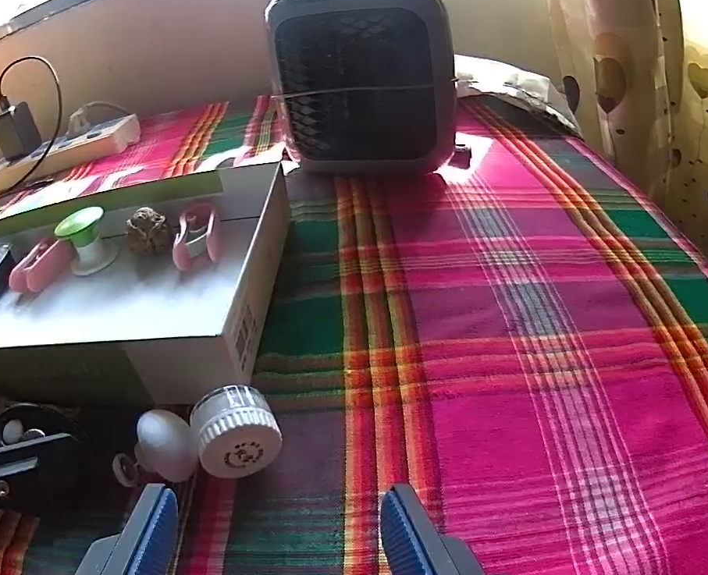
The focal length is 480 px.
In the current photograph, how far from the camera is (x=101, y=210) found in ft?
0.84

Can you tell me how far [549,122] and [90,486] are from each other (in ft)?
1.51

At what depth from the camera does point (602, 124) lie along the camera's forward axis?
38.8 centimetres

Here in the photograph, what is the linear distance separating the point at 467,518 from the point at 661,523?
68mm

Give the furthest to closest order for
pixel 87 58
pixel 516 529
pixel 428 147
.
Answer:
pixel 87 58, pixel 428 147, pixel 516 529

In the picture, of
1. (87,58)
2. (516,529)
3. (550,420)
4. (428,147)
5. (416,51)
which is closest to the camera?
(516,529)

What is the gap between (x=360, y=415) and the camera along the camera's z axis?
0.538ft

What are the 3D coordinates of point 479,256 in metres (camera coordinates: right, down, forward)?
(0.064, -0.017, 0.238)

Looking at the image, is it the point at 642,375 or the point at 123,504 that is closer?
the point at 123,504

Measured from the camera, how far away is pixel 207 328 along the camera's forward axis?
0.21m

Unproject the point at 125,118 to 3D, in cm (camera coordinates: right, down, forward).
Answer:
(-25.0, -20.5, 48.6)

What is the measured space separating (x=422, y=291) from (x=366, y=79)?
14.1cm

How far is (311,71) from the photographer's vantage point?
277 millimetres

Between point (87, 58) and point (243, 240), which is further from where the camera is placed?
point (87, 58)

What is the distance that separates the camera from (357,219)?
0.27 metres

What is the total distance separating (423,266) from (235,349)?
0.11 meters

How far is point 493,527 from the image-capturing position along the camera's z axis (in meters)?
0.13

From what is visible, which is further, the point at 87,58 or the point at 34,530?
the point at 87,58

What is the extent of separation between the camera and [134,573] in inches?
2.73

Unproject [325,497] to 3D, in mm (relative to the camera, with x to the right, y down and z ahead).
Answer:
(-8, 65, 139)

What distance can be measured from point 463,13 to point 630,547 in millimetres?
598

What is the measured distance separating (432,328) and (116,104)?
591mm

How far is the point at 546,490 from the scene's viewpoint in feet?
0.44
